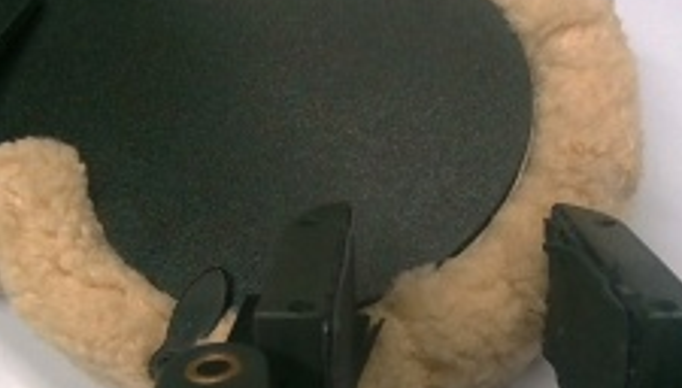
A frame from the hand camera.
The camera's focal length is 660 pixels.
Quick one: how much further out is the spot at column 65, row 40 than the spot at column 619, row 204? Answer in a sentence.
Answer: It's 6.0 centimeters deeper.
what's the gap in depth from the spot at column 301, row 383 to the spot at column 274, row 207
Tell me briefly.
Answer: Around 5.5 centimeters, I think.
Can you tell how far the spot at column 616, row 65 is from the camera? Tell me briefly.
Answer: Around 12.4 centimeters.
How long would a straight line from the spot at column 156, row 89 to the spot at column 301, row 383 be? Answer in a sentence.
Answer: It's about 10.3 centimeters.
How far back from the lens is the spot at column 404, row 356? Tell me briefly.
Answer: About 9.8 centimeters.
What's the depth to the spot at column 156, row 89? Tell me briefly.
Answer: About 15.7 centimeters.
